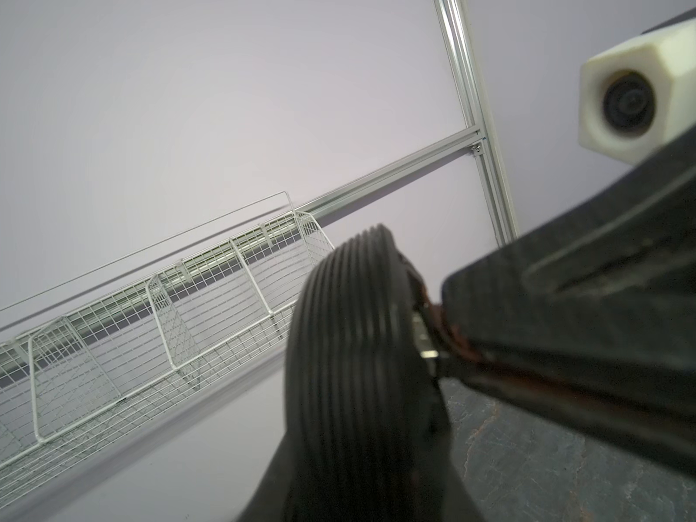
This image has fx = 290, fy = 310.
sensor-to-spot at pixel (664,57) distance: 76 mm
the spot at pixel (590,80) depth value: 92 mm
more distant: the spot at pixel (666,485) or the spot at pixel (147,121): the spot at pixel (147,121)
nearer of the spot at pixel (72,167) and the spot at pixel (272,111): the spot at pixel (72,167)
the spot at pixel (129,484) distance to camera: 462 mm
the spot at pixel (129,484) to the spot at pixel (72,167) dist: 444 mm
